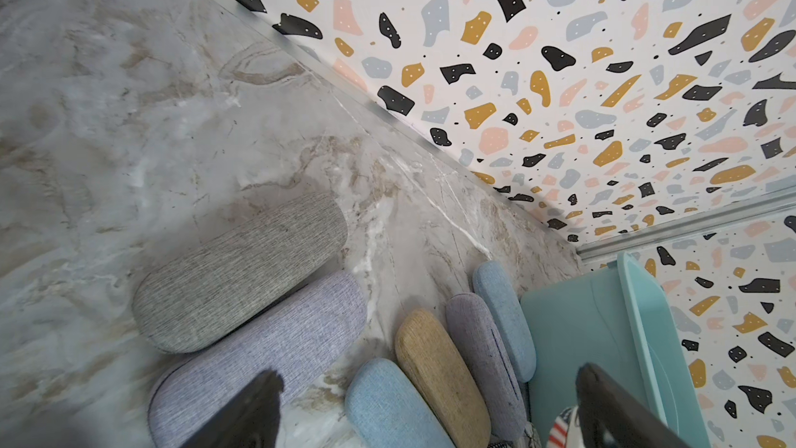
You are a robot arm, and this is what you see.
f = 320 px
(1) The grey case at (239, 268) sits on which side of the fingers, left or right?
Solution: left
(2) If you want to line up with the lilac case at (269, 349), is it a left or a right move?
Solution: left
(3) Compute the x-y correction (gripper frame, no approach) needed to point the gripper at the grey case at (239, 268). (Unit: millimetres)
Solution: 130 left, then 54 down
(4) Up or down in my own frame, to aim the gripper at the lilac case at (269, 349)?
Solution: down
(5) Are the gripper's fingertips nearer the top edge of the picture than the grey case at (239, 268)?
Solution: no
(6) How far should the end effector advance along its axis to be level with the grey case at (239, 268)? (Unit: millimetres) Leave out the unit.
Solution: 120
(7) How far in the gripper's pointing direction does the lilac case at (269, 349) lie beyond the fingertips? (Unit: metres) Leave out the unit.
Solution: 0.095
